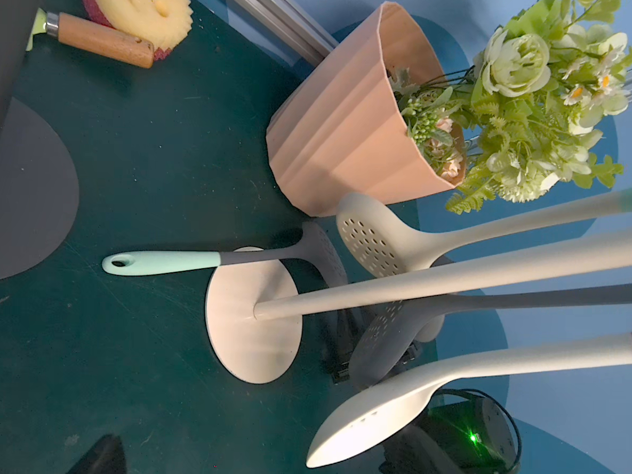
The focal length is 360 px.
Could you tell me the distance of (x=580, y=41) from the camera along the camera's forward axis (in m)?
0.333

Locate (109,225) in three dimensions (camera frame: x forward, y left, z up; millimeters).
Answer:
(282, 177, 9)

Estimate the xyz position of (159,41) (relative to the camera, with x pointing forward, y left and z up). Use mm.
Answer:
(325, 152, 176)

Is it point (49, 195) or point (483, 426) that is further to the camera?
point (483, 426)

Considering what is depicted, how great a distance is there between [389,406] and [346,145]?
0.227 m

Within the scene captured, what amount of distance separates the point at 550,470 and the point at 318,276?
479 mm

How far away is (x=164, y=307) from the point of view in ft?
1.003

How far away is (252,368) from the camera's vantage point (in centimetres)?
36.6

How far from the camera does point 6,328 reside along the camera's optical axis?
0.698 ft

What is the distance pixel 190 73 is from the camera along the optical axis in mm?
387

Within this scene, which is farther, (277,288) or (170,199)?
(277,288)

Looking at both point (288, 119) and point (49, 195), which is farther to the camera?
point (288, 119)

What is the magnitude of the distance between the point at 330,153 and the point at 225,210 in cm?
12.7

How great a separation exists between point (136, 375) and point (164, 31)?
0.970 feet

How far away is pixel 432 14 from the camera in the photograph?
19.47 inches

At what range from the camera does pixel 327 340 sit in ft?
1.551

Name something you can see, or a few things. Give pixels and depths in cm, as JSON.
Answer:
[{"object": "cream rack", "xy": [249, 337], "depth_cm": 37.0}]

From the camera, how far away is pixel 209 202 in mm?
370
